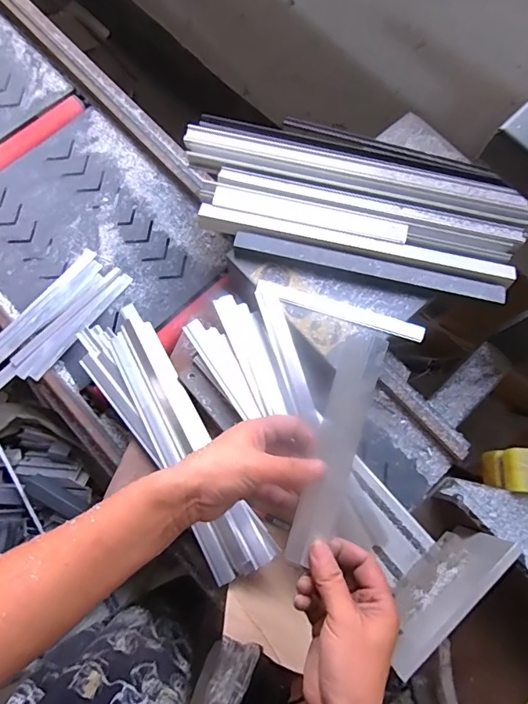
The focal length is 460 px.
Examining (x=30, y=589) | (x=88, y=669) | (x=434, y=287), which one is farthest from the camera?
(x=434, y=287)

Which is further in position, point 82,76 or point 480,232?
point 82,76

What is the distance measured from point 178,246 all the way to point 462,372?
1.632 feet

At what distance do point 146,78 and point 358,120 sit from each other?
80.8 cm

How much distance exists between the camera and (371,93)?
975mm

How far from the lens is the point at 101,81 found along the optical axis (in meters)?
0.825

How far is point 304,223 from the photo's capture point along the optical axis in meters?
0.619

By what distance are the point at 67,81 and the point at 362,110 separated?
24.28 inches

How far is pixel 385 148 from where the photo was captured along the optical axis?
0.669 meters

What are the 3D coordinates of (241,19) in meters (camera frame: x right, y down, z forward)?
(-0.055, -0.823, 1.140)

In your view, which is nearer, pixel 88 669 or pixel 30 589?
pixel 30 589

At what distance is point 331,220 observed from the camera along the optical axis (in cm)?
62.1

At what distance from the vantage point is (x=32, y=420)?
73.3 centimetres

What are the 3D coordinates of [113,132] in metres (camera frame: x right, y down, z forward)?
(-0.259, -0.380, 0.794)

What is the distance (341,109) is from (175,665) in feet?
3.791

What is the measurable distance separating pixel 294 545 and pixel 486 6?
2.598 ft

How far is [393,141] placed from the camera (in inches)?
26.47

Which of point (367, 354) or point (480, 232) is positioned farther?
point (480, 232)

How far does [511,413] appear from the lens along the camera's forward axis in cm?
119.1

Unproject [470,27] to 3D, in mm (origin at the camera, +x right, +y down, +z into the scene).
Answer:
(319, -500, 709)

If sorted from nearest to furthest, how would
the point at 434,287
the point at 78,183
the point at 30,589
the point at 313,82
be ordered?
the point at 30,589 < the point at 434,287 < the point at 78,183 < the point at 313,82

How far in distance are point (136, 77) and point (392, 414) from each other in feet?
4.640

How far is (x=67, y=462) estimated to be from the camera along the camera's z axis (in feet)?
2.369
